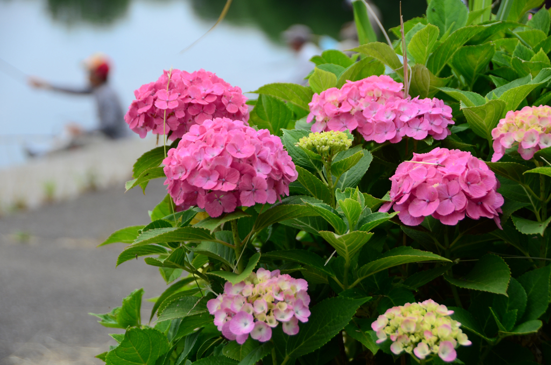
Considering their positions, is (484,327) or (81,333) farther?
(81,333)

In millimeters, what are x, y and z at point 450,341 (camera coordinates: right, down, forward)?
(213, 193, 561)

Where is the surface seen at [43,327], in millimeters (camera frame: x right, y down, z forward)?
(-1533, 958, 3039)

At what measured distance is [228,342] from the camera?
79 cm

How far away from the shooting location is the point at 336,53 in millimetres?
1152

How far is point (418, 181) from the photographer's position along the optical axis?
673mm

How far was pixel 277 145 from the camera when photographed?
0.69m

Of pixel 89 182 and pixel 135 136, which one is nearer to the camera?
pixel 89 182

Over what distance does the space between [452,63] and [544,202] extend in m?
0.36

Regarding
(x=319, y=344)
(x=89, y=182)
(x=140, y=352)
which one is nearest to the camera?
(x=319, y=344)

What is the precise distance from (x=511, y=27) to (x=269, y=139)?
705 millimetres

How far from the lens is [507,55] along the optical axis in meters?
0.97

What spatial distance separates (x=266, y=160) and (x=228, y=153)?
0.06 meters

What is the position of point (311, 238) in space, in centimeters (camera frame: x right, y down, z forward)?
(8, 13, 104)

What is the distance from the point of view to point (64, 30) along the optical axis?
90.5 feet

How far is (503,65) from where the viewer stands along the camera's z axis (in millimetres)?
978

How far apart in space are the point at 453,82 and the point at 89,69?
7112mm

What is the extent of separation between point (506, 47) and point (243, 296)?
0.81 meters

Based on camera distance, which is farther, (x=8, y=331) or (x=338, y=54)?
(x=8, y=331)

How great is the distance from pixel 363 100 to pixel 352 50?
0.43 ft

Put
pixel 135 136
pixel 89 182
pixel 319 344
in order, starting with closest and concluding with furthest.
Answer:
1. pixel 319 344
2. pixel 89 182
3. pixel 135 136

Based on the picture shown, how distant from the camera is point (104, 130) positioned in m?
7.49

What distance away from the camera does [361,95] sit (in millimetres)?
859
